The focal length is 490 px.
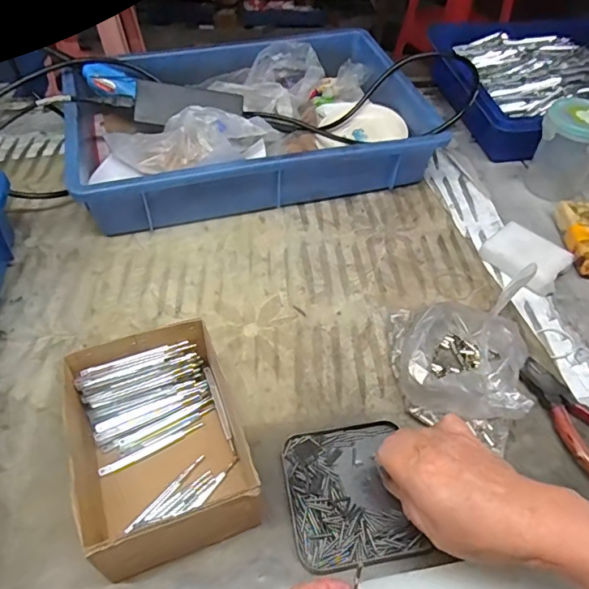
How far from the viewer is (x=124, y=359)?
39.1cm

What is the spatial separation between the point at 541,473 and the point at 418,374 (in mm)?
126

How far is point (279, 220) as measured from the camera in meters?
0.581

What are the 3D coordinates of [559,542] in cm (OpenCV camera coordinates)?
(14.6, 13.7, 27.3)

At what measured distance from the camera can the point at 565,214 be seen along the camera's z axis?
0.577 m

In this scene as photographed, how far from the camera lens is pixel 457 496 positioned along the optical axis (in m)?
0.295

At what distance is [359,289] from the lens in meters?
0.519

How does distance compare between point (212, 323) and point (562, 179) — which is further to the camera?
point (562, 179)

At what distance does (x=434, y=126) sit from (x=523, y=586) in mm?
483

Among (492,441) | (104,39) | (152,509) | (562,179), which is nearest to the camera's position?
(152,509)

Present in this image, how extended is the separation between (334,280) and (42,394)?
0.296 metres

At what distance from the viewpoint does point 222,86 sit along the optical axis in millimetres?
612

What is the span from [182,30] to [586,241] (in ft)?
6.974

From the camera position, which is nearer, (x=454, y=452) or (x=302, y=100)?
(x=454, y=452)

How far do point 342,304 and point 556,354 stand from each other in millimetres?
209

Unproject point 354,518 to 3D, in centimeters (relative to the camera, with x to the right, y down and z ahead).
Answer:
(4.4, 16.4, 36.3)

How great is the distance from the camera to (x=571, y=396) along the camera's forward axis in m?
0.428

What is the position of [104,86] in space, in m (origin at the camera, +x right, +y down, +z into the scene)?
(-0.234, -0.256, 0.609)

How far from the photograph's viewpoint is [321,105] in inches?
27.89

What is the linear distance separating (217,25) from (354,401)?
2231 millimetres

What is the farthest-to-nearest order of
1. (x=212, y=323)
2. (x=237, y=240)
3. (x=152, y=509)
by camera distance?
1. (x=237, y=240)
2. (x=212, y=323)
3. (x=152, y=509)

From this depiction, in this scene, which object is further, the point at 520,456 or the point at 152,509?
the point at 520,456

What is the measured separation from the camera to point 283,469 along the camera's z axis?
385mm
